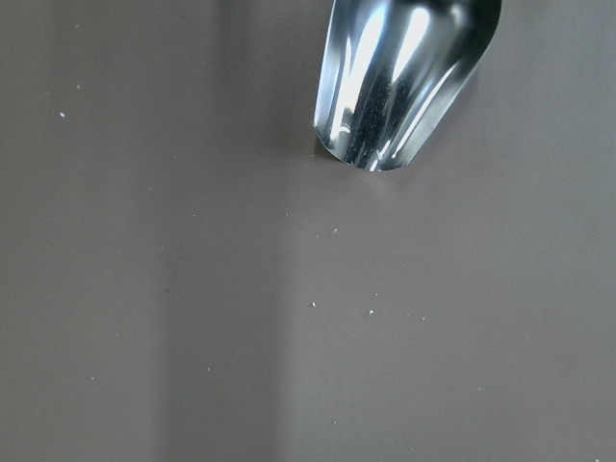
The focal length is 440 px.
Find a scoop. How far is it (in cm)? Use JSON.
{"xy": [400, 58], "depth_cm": 28.1}
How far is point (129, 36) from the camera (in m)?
0.312
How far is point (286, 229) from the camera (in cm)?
31.4
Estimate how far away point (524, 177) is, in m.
0.299
